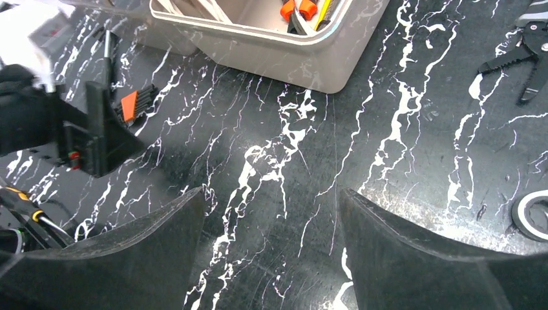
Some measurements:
* **the surface at [399, 135] range from camera:** 26.5 cm
* **the screwdriver at [29, 210] camera distance:** 43.0 cm
* **the surface at [298, 50] vs the surface at [300, 273] nearer:** The surface at [298, 50]
